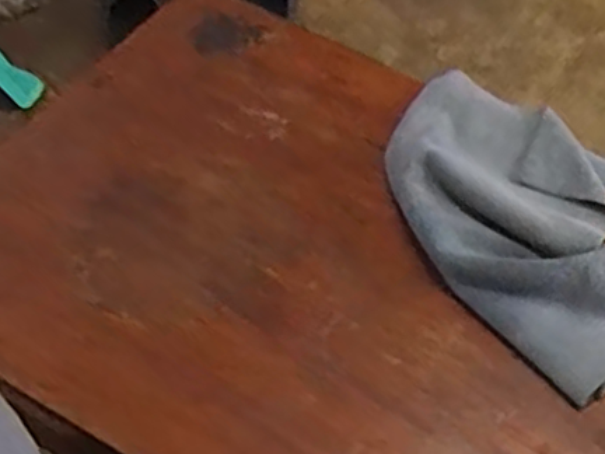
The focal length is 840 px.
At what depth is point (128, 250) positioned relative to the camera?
26.74 inches

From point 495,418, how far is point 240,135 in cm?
32.2

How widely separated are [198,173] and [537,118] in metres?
0.289

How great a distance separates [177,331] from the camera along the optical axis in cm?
62.5

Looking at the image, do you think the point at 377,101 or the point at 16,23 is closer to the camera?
the point at 377,101

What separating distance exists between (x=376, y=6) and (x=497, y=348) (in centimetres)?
99.8

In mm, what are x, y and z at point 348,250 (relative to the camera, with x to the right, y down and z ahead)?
(36, 18, 654)

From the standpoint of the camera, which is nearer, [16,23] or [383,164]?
[383,164]

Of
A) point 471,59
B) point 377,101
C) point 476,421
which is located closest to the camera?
point 476,421

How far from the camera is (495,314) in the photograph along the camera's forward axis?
59.7 centimetres

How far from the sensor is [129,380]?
1.984ft

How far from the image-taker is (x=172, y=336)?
622 millimetres

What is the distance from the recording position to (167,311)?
0.636m

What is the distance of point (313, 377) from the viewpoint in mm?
592

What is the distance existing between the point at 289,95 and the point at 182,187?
12.5cm

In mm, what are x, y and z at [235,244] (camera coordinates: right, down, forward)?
(-48, 14, 661)

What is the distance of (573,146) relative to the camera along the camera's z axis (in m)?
0.678

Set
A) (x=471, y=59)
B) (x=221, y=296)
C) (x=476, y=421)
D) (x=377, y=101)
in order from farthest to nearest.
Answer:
(x=471, y=59) → (x=377, y=101) → (x=221, y=296) → (x=476, y=421)

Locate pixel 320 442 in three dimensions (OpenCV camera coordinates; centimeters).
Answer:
(1.2, 14.4, 56.4)

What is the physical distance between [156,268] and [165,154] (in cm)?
11.3

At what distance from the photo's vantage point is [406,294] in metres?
0.626

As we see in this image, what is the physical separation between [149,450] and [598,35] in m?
1.130

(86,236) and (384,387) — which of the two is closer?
(384,387)
